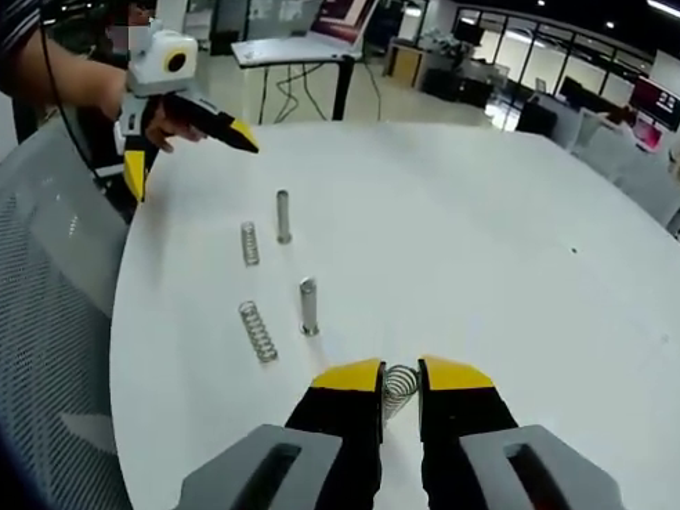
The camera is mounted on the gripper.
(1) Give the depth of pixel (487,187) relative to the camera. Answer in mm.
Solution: 460 mm
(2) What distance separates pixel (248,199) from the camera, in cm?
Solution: 36.3 cm
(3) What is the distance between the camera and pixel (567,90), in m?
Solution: 3.296 m
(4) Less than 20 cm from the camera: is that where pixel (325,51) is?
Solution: no
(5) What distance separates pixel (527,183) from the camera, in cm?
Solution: 50.2 cm
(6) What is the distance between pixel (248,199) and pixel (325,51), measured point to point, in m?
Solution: 0.406 m
